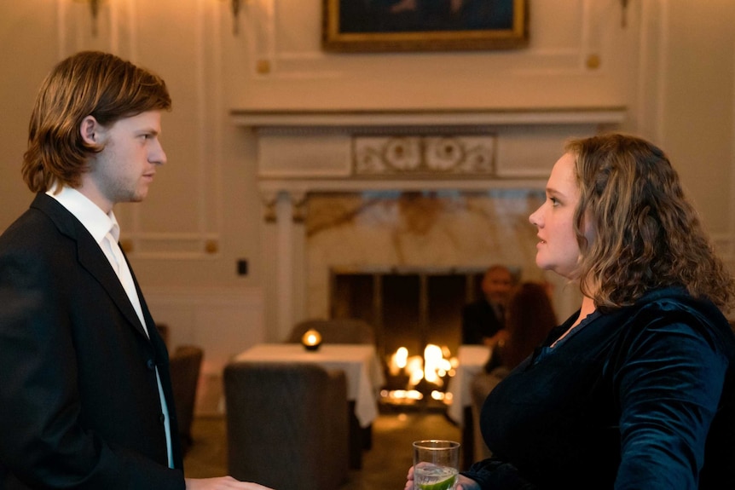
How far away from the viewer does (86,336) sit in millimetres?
1558

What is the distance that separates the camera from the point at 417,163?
20.1 feet

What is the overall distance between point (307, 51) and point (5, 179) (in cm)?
253

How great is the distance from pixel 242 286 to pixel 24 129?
2.07 metres

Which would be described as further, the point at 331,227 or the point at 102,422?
the point at 331,227

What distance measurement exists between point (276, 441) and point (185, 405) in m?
1.19

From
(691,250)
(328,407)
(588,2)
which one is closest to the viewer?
(691,250)

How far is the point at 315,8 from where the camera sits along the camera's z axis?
625 cm

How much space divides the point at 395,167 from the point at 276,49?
1.25 m

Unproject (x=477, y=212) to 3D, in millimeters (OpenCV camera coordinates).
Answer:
(819, -240, 6293)

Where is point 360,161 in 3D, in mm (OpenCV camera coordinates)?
(-53, -607, 6160)

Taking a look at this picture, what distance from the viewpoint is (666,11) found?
238 inches

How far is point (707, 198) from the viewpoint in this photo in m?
6.14

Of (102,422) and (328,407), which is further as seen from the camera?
(328,407)

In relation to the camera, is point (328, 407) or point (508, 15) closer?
point (328, 407)

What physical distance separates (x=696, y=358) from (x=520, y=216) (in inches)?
199

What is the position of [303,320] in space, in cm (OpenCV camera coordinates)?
(-44, 53, 593)

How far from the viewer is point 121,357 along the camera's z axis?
1.62 metres

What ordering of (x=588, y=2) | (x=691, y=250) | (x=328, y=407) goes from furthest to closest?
(x=588, y=2) → (x=328, y=407) → (x=691, y=250)

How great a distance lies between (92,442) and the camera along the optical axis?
1476 millimetres

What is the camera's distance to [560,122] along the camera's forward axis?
19.2ft

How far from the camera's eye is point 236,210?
644 cm

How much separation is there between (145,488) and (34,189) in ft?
2.19
